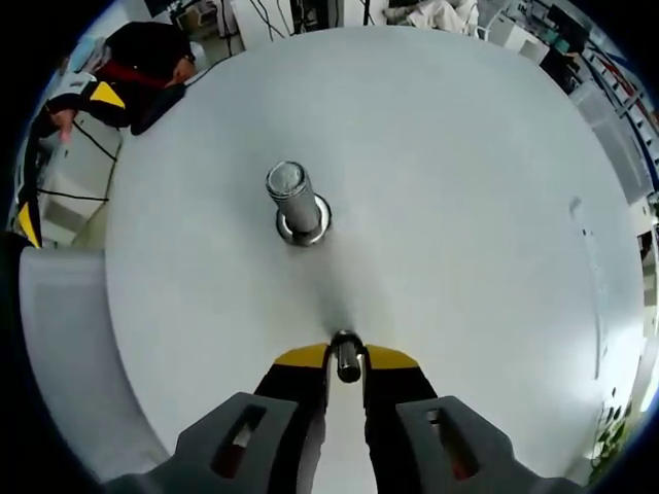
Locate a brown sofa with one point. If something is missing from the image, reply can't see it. can't see it
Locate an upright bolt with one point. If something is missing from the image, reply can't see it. 297,206
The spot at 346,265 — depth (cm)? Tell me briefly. Depth: 14.9 cm.
